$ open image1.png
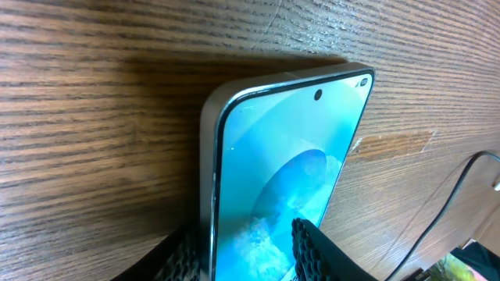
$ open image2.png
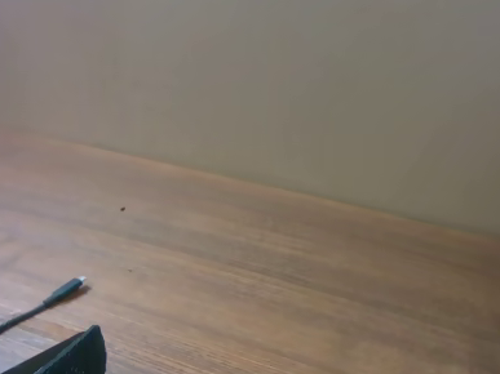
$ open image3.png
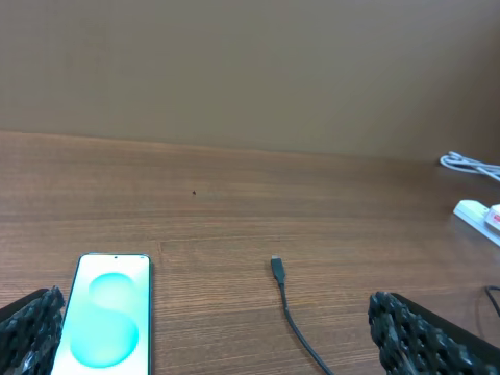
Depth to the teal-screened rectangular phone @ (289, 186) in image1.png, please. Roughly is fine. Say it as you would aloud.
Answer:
Nine centimetres.
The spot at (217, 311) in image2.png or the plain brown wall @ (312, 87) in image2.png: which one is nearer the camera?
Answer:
The spot at (217, 311) in image2.png.
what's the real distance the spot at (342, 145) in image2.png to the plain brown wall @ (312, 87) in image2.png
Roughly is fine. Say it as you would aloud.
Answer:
Nine centimetres.
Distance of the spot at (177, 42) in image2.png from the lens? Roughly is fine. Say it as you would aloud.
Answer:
Sixty-five centimetres.
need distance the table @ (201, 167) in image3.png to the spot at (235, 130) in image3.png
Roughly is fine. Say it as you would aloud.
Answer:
Thirteen centimetres.
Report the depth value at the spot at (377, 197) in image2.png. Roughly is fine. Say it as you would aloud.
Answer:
Sixty-one centimetres.
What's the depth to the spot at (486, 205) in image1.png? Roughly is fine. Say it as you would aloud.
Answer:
Fifty-four centimetres.
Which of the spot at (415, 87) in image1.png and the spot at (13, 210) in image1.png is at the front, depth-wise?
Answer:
The spot at (13, 210) in image1.png.
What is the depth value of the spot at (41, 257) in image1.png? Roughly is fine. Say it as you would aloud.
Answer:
Seven centimetres.
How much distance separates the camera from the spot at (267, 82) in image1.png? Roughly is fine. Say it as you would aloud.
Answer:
Seven centimetres.
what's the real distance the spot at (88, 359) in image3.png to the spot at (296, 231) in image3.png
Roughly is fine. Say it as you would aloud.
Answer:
Thirty centimetres.
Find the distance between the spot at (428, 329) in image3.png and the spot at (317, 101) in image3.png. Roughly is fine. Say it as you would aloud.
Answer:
Sixty-four centimetres.
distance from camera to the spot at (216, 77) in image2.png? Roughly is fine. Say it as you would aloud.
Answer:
Sixty-four centimetres.
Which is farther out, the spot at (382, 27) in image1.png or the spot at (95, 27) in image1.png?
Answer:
The spot at (382, 27) in image1.png.
